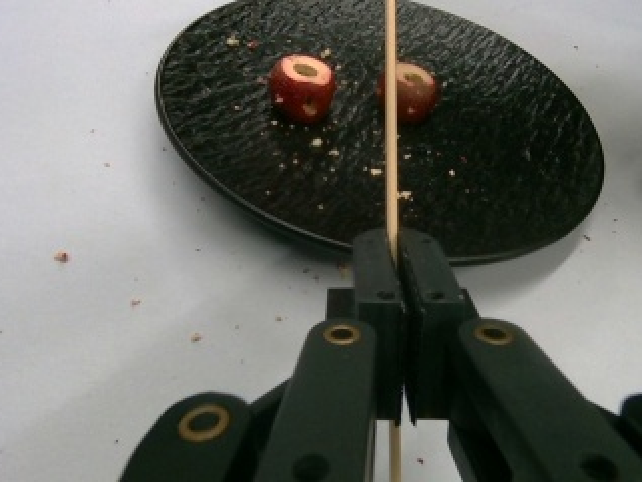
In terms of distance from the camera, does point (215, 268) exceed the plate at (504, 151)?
No.
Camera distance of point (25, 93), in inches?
8.1 inches.
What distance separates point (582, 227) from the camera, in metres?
0.193 metres.
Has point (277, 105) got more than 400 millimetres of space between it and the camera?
No.
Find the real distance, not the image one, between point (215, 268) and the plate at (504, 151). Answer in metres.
0.143 metres.
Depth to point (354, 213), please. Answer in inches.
6.3 inches.
